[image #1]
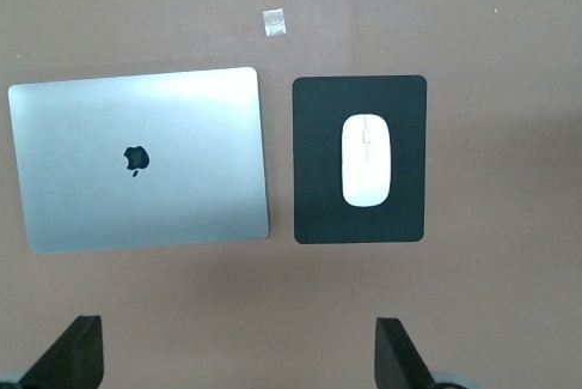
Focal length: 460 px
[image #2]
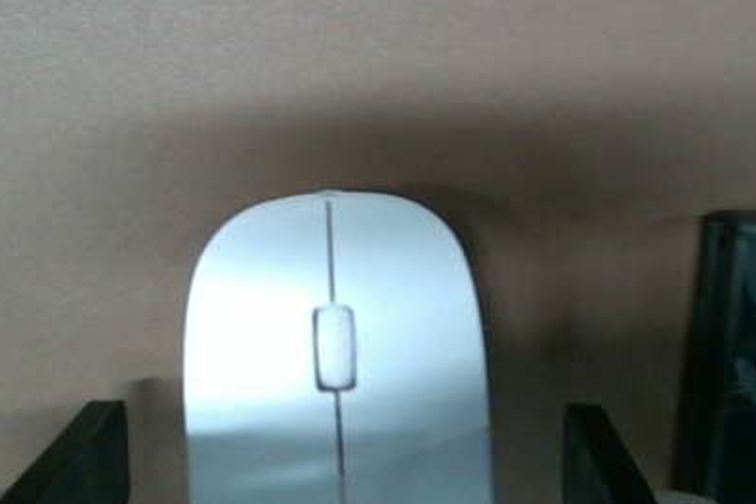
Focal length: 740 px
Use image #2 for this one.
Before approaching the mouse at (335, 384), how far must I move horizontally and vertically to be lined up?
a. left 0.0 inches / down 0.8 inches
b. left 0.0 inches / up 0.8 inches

b.

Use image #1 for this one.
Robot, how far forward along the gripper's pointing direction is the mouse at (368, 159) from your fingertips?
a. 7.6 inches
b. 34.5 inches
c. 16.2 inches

c.

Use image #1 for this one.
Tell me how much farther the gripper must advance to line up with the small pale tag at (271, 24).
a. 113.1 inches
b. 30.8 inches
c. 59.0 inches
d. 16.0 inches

d.

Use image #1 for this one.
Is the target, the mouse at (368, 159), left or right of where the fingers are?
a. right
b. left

a.

